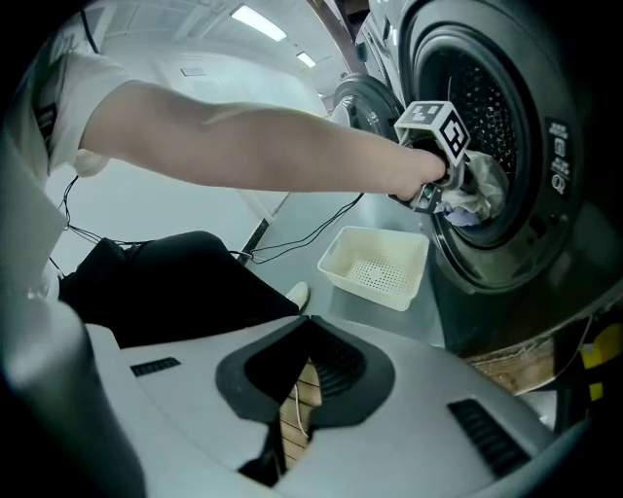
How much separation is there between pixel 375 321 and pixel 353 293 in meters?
0.14

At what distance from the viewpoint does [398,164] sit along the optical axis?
0.15 m

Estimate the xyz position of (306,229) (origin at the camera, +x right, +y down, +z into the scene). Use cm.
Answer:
(-4.8, -12.9, 110.7)

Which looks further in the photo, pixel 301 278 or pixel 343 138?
pixel 301 278

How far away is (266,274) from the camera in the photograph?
0.94 meters

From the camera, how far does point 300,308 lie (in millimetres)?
636

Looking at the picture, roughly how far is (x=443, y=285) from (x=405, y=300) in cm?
22.2

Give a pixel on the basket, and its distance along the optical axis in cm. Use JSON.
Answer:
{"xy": [375, 265], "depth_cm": 62.9}

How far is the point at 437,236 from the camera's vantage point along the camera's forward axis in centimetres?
35.8

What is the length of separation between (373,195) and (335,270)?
70.7 cm

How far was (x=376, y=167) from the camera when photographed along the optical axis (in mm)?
147

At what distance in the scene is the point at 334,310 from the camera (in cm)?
58.2

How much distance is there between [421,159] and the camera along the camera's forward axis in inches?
5.91

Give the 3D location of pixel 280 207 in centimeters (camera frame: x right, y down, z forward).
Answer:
(-36.4, -44.2, 163.5)

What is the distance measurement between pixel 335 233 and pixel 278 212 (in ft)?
2.88

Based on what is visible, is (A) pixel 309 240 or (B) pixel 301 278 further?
(A) pixel 309 240

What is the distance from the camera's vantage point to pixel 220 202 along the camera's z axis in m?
1.03

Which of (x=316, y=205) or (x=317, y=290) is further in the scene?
(x=316, y=205)
